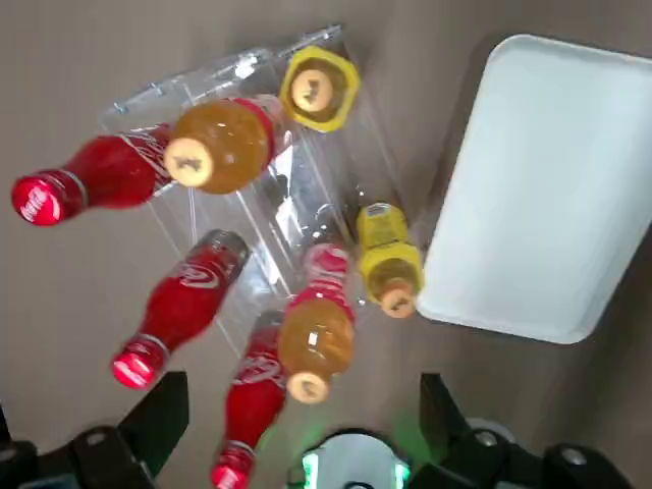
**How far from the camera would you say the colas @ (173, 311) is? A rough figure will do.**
28 centimeters

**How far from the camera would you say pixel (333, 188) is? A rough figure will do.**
53 centimeters

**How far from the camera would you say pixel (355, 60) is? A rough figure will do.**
47 centimeters

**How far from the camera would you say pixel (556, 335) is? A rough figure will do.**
59 centimeters

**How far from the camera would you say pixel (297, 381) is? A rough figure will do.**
29 centimeters

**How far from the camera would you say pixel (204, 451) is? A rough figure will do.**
74 centimeters

